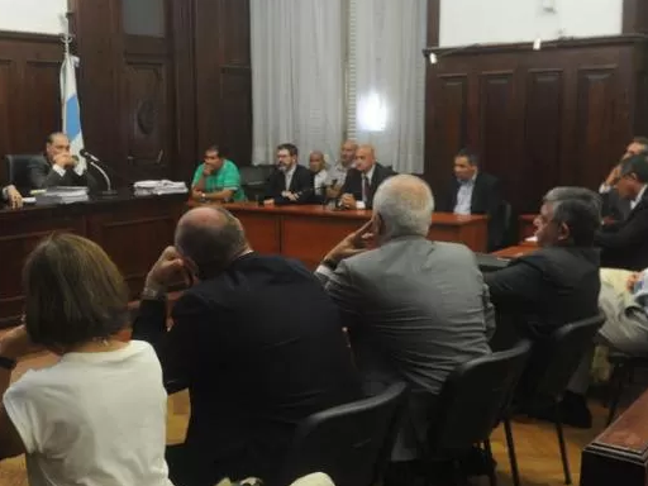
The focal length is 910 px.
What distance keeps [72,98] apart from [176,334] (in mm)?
5937

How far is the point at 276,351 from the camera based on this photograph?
7.08ft

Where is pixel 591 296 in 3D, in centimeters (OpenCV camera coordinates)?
(96, 20, 340)

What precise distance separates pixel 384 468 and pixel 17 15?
6.14 m

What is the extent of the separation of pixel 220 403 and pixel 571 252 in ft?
5.45

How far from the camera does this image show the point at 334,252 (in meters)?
3.28

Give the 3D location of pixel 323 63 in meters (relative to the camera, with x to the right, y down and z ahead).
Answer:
(-0.02, -1.72, 8.85)

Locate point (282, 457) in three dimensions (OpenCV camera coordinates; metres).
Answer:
(-0.10, 0.52, 2.19)

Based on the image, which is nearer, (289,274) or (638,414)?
(638,414)

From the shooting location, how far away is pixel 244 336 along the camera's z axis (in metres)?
2.13

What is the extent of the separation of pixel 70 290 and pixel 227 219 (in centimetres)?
73

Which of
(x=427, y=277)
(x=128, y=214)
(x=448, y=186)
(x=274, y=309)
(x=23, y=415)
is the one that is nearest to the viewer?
(x=23, y=415)

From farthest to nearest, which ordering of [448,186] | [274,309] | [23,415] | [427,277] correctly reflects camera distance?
[448,186] > [427,277] > [274,309] > [23,415]

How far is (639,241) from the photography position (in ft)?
16.6

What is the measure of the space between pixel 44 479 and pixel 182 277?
91 cm

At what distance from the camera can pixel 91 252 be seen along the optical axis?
5.68 ft

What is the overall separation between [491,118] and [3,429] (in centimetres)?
637

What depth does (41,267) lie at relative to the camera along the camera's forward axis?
5.51ft

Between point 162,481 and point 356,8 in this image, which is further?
point 356,8

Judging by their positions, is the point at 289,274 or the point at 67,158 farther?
the point at 67,158

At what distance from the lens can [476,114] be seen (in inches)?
299

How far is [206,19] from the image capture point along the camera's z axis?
8898mm

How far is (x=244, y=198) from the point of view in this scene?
832 centimetres
